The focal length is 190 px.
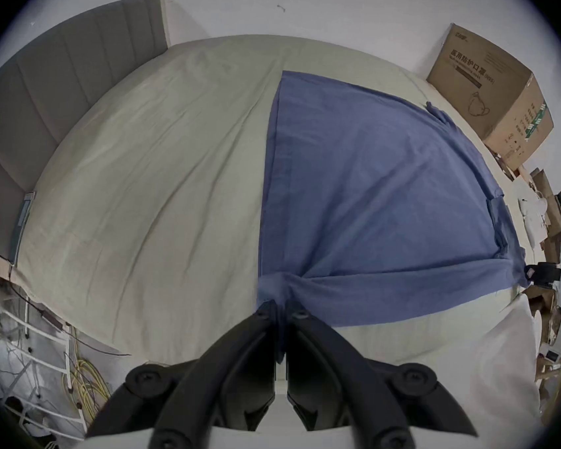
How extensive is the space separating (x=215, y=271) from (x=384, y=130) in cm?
32.9

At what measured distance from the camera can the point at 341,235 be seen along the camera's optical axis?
6.88 inches

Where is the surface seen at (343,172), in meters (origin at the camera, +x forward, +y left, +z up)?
(0.208, -0.074, 0.061)

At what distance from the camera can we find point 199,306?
135 millimetres

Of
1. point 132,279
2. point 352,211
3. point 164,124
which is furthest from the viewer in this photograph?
point 164,124

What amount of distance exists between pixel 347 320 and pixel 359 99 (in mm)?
388

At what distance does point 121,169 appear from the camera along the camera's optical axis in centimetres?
18.5

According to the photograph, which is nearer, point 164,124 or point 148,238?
point 148,238

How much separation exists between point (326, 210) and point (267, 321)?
12.7 cm

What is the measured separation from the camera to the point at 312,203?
0.18m

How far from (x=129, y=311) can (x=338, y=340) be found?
6.76 inches

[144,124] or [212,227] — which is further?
[144,124]

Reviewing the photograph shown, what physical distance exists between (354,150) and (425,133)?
0.24m

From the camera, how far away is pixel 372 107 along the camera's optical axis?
0.30 metres

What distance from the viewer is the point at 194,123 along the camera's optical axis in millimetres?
227

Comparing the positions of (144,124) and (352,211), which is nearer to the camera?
(352,211)

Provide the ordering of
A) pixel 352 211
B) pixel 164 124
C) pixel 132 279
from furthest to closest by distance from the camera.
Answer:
pixel 164 124
pixel 352 211
pixel 132 279

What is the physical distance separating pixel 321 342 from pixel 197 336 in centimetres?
11.2

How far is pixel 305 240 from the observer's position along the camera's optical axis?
0.552 feet

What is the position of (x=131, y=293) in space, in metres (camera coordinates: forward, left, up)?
(0.129, 0.135, -0.062)

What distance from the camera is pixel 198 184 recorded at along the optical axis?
18.2cm

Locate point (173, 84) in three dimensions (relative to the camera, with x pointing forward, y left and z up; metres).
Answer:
(0.294, 0.235, 0.310)

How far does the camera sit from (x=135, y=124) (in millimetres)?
227
